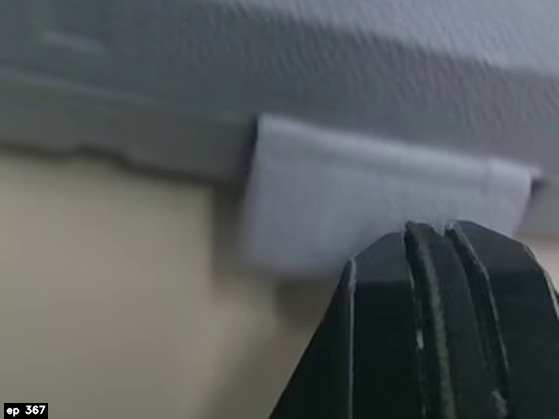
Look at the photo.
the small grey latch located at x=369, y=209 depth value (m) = 0.09
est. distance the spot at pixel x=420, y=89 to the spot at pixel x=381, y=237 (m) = 0.02
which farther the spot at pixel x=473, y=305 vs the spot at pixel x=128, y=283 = spot at pixel x=128, y=283
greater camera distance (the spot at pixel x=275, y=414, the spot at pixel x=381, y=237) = spot at pixel x=381, y=237
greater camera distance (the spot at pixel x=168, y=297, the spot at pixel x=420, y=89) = spot at pixel x=168, y=297
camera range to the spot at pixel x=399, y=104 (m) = 0.09
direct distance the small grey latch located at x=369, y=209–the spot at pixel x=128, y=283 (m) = 0.04
